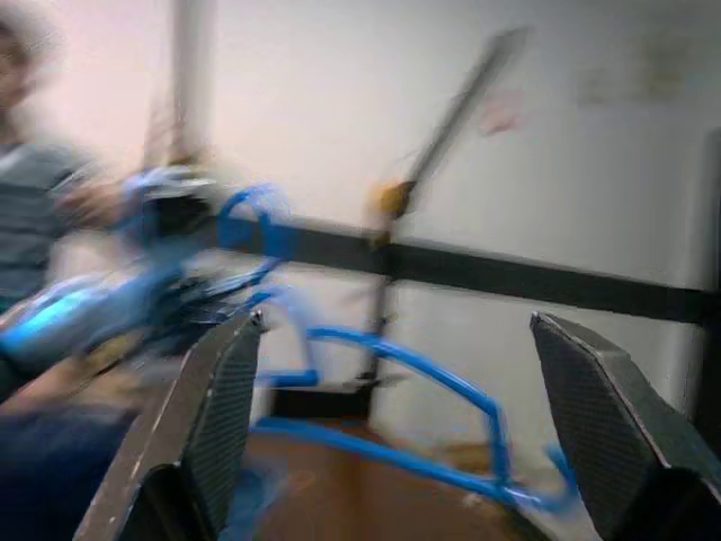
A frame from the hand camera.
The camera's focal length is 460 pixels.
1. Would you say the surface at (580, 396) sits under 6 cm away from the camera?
No
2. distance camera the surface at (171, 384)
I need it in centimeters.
Approx. 7.7 cm
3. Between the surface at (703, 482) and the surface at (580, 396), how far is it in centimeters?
Approx. 2.4 cm
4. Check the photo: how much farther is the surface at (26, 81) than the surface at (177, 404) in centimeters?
Approx. 86.0 cm
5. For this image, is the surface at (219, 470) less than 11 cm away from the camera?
Yes
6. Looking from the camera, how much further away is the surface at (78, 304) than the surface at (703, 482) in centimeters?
Approx. 29.2 cm
